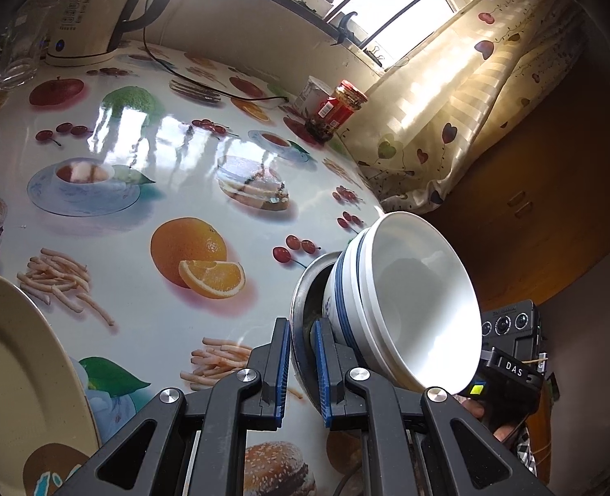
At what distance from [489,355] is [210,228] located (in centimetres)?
25.6

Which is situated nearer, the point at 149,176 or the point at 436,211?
the point at 149,176

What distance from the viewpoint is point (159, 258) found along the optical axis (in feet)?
0.532

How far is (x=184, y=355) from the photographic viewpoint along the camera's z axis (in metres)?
0.139

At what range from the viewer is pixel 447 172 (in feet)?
2.050

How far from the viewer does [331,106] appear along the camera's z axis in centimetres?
43.6

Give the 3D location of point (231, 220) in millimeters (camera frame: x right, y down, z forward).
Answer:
(-68, -26, 228)

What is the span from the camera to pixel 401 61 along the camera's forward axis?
1.686ft

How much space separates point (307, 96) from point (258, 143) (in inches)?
9.83

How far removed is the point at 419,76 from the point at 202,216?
65.2 centimetres

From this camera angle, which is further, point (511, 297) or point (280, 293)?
point (511, 297)

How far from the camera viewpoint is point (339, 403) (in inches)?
2.57

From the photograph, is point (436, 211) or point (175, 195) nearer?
point (175, 195)

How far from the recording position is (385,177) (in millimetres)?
688

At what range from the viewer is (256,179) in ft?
0.937

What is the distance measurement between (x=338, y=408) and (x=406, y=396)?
0.024 meters

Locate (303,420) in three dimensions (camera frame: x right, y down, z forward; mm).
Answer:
(-1, 132, 161)

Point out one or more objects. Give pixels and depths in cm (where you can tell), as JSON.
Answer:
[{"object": "white tub", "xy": [312, 93], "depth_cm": 47.4}, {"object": "electric kettle", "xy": [85, 23]}, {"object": "metal plate", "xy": [300, 290]}, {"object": "fruit-print tablecloth", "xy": [159, 171], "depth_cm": 20.1}, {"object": "cream plate", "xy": [19, 355]}, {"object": "clear glass", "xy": [12, 48]}]
